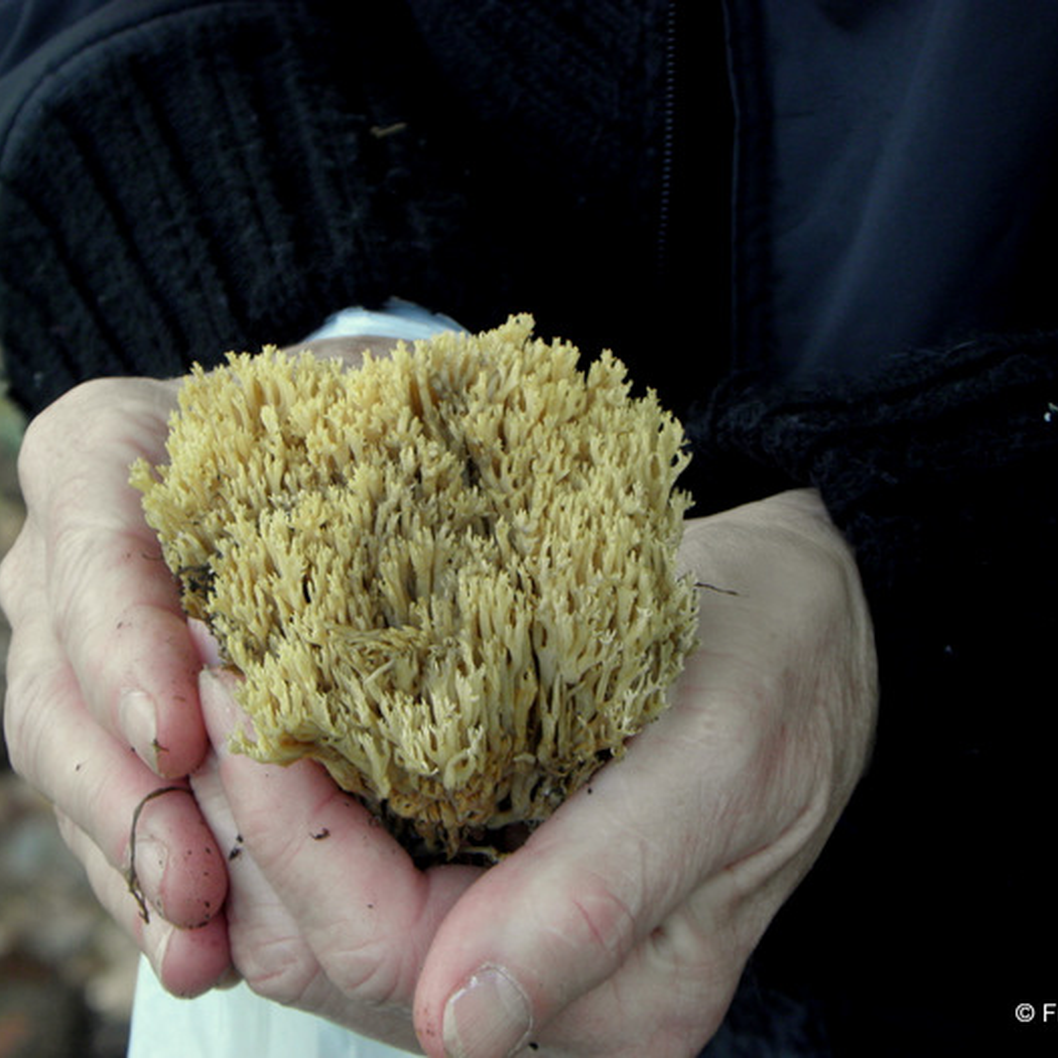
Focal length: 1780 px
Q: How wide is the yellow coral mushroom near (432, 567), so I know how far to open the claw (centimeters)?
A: about 10.0 centimetres
